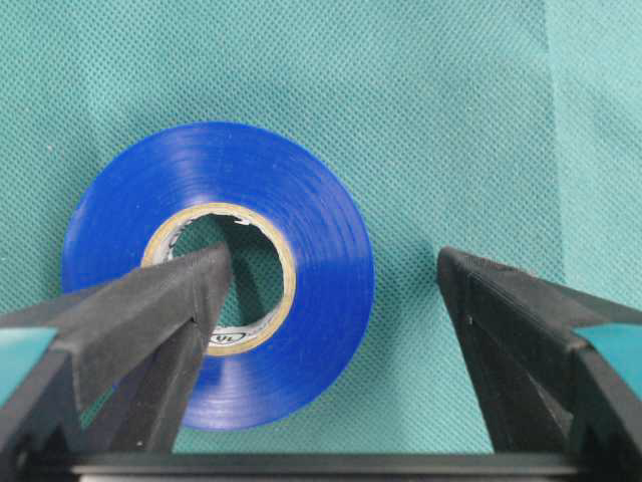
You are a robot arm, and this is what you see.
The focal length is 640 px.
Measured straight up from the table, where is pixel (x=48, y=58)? 0.000m
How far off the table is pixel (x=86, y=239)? 0.019m
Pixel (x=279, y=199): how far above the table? 0.018m
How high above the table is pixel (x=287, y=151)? 0.018m
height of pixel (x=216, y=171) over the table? 0.018m
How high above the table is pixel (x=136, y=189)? 0.019m
